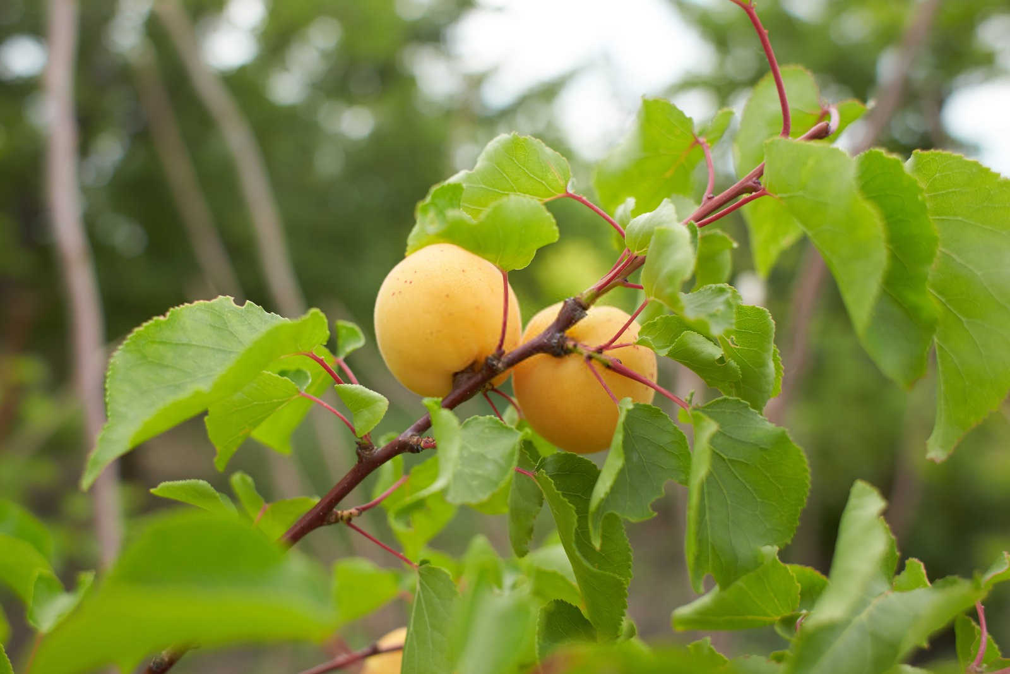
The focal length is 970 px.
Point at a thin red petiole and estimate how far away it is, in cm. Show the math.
Position in the image: (646, 382)
Edges: (607, 363), (690, 407)
Size in pixels = sqrt((690 - 607)**2 + (407 - 363)**2) = 94 px
Physical size ~ 2.7 cm
Depth = focal length * physical size / size in pixels = 970 * 2.7 / 94 = 27.9 cm
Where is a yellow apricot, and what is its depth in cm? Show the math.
Position in the image: (442, 316)
Edges: (399, 381), (482, 258)
Size in pixels = sqrt((482 - 399)**2 + (381 - 258)**2) = 148 px
Physical size ~ 4.3 cm
Depth = focal length * physical size / size in pixels = 970 * 4.3 / 148 = 28.2 cm
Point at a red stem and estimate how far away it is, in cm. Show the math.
Position in the image: (504, 313)
Edges: (493, 406), (506, 272)
Size in pixels = sqrt((506 - 493)**2 + (406 - 272)**2) = 135 px
Physical size ~ 3.9 cm
Depth = focal length * physical size / size in pixels = 970 * 3.9 / 135 = 28.0 cm
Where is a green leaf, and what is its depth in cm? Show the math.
Position in the image: (190, 368)
Edges: (81, 479), (317, 309)
Size in pixels = sqrt((317 - 81)**2 + (479 - 309)**2) = 291 px
Physical size ~ 7.3 cm
Depth = focal length * physical size / size in pixels = 970 * 7.3 / 291 = 24.3 cm
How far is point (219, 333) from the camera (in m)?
0.26
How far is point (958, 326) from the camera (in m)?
0.26
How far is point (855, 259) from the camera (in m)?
0.23
